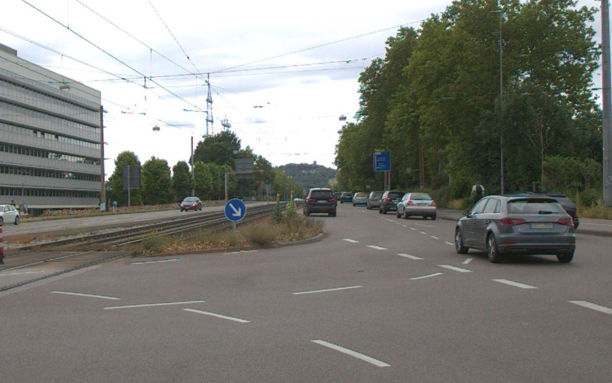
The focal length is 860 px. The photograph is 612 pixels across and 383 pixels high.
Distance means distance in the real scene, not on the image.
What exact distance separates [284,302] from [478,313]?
266 cm

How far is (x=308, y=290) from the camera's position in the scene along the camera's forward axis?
13.5 meters

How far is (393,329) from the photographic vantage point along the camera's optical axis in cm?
956

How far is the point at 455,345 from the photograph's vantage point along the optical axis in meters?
8.67

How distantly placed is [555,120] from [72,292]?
43.0 meters

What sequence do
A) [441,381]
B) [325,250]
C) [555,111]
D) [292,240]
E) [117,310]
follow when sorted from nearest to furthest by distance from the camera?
1. [441,381]
2. [117,310]
3. [325,250]
4. [292,240]
5. [555,111]

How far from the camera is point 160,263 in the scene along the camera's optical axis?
18552 millimetres

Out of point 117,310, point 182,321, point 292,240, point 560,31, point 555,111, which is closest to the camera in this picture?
point 182,321

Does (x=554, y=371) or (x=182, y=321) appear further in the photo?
(x=182, y=321)

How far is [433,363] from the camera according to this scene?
777 centimetres

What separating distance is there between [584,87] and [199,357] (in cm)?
5409

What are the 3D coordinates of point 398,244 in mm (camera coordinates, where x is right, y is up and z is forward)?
(2559, -1391, 24212)

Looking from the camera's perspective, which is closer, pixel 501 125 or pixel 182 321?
pixel 182 321

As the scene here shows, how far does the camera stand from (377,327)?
9.74 meters

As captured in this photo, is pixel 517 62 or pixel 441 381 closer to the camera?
pixel 441 381

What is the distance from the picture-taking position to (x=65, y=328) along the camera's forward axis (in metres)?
9.60

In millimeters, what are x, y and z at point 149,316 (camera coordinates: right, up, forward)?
(-1939, -1477, 10583)

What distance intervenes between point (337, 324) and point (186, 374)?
9.78 ft

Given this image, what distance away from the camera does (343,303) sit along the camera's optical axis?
1185cm

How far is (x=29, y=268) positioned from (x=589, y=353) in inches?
502

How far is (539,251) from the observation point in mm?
18024

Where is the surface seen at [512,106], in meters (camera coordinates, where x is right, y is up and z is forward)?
(12.01, 4.71, 51.51)

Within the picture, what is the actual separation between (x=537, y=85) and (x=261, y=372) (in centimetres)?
4767
